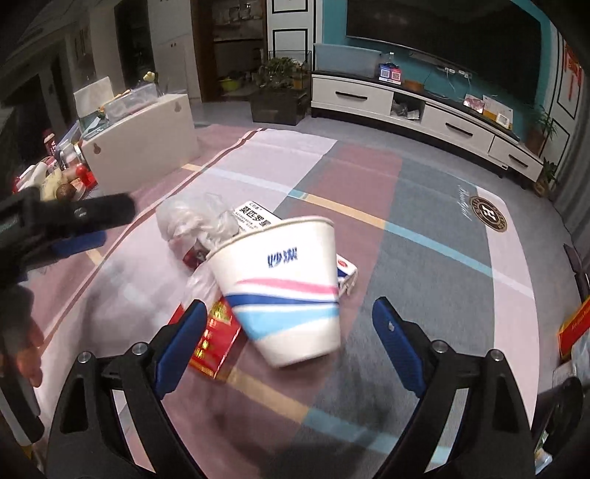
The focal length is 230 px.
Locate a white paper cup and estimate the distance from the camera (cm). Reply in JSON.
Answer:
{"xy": [288, 294], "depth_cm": 13.1}

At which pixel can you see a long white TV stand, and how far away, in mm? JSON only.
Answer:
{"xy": [423, 114], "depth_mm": 1226}

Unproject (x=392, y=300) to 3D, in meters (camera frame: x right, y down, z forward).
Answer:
(0.089, 0.054, 0.183)

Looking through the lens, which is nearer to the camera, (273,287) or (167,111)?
(273,287)

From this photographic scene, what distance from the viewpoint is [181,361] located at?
75 millimetres

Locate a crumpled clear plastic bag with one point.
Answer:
(195, 217)

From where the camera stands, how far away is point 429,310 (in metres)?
0.173

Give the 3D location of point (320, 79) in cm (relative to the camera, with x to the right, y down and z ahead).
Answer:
(20.6, -116.6, 135.0)

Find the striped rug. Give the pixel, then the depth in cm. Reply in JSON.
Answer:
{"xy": [423, 206], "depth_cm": 26.7}

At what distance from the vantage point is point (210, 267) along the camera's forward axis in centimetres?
15.2

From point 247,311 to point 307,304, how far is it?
36mm

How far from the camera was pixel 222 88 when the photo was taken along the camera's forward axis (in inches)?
93.52

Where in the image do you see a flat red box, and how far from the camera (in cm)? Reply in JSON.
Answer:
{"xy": [214, 338], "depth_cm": 14.1}

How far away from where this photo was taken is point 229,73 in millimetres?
2417

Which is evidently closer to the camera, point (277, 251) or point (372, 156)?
point (277, 251)

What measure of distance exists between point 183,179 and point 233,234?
0.637 ft

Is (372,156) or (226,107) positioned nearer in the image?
(372,156)

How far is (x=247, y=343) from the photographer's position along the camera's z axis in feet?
0.527

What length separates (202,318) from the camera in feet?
0.328

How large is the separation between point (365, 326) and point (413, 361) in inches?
4.24

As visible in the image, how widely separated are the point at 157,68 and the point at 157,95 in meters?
2.965

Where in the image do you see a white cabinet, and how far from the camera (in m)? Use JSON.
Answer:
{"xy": [144, 136], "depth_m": 0.257}

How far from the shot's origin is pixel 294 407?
0.128 meters
